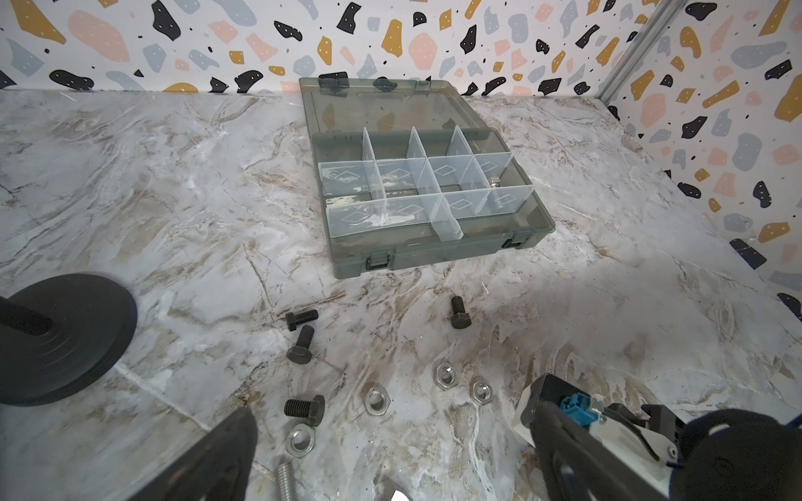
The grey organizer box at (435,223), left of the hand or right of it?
right
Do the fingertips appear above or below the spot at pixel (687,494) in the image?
Above.
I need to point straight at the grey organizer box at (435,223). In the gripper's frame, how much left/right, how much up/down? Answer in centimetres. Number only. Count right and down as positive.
(5.5, 4.4)
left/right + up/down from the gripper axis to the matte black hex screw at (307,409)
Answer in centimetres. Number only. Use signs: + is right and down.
(-8.0, 14.1)
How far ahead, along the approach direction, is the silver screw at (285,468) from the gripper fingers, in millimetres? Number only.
76
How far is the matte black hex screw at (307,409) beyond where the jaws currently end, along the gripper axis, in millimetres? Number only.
109
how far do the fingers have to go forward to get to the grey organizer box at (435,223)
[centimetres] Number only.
30.2
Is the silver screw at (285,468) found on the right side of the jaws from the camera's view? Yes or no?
No.
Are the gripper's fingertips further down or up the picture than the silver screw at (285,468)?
Up.
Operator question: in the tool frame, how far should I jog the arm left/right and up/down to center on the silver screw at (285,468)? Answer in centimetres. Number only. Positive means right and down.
(-9.3, 16.6)
